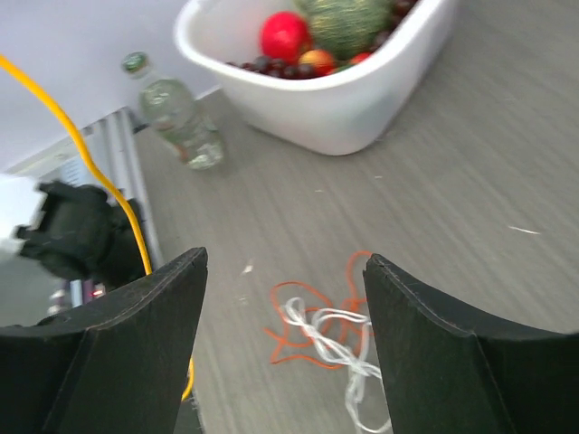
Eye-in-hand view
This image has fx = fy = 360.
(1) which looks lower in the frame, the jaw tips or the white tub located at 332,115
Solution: The jaw tips.
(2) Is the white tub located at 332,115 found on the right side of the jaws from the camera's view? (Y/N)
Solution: Y.
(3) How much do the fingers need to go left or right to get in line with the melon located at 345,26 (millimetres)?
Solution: 68 mm to the right.
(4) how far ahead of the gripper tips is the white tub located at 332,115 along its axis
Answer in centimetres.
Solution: Around 22.8 cm.
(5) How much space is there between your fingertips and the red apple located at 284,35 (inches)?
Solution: Around 16.9 in.
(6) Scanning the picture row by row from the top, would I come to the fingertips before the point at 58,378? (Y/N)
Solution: Y.
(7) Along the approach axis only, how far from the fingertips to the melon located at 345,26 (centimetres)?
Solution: Around 37.8 cm.
